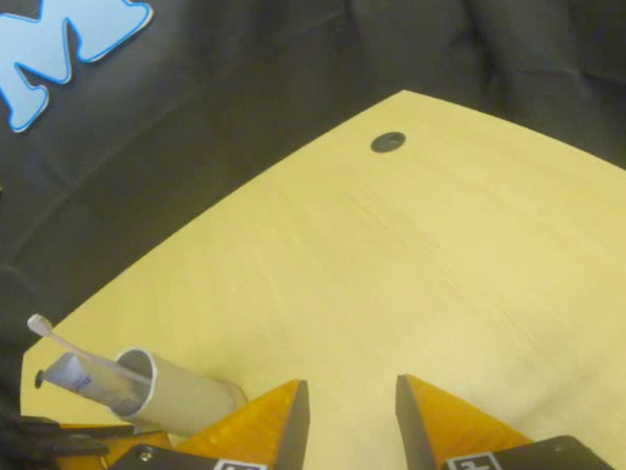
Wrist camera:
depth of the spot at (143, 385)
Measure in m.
0.212 m

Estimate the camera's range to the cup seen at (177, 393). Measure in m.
0.213 m

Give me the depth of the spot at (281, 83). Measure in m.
0.533 m

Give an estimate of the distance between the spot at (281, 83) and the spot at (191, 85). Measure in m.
0.157 m

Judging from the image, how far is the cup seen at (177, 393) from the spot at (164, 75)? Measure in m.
0.508 m

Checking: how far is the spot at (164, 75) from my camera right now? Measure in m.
0.452 m

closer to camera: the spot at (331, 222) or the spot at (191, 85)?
the spot at (331, 222)

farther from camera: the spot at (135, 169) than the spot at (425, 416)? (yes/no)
yes

